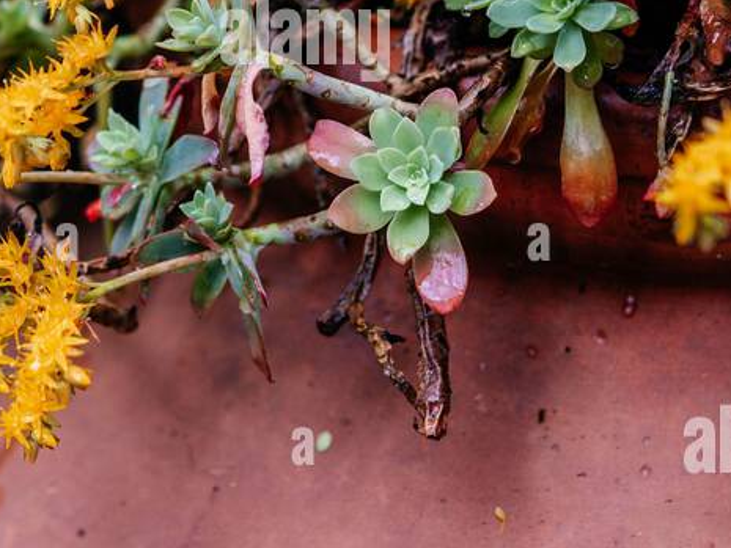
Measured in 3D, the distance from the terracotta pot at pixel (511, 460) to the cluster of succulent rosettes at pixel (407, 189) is 8 centimetres.
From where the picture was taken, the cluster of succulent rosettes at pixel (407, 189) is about 53 centimetres away.
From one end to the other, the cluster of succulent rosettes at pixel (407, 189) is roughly 5 centimetres.
